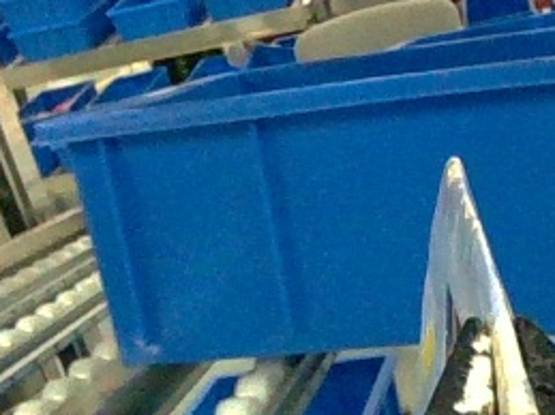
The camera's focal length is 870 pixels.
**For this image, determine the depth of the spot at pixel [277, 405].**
60.0 cm

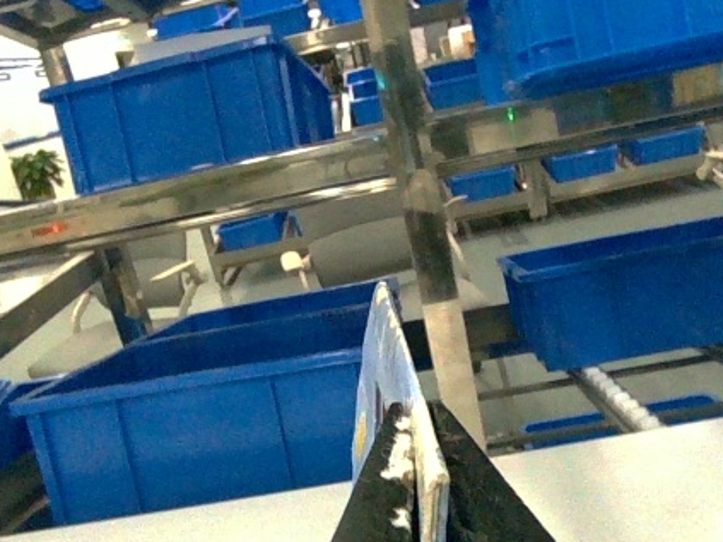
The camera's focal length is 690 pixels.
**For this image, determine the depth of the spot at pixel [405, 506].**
7.6 cm

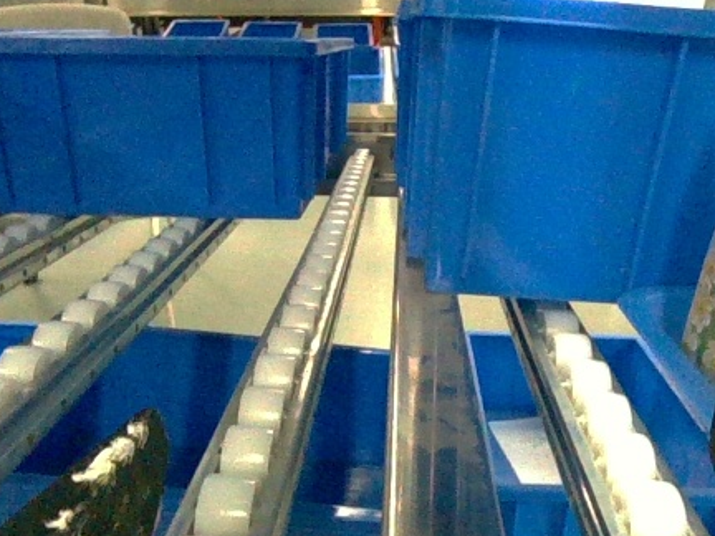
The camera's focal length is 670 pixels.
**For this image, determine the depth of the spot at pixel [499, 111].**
36.4 cm

